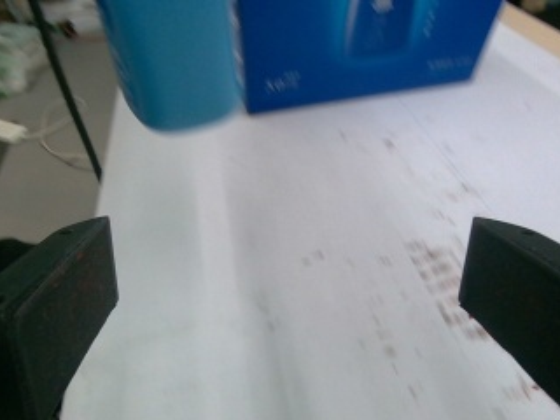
the box at (363,44) depth (from camera) ... 36.0 cm
estimated 3D distance, the box at (363,44) to the bottle at (170,56) ... 27.9 cm
measured depth of the bottle at (170,56) ... 12.6 cm
point (210,270) to point (25,385) dist ... 20.3 cm
more distant of point (151,158) / point (25,385) ... point (151,158)
nearer the camera, point (504,331) or point (154,216) ... point (504,331)
nearer of point (462,370) and point (361,224) ... point (462,370)
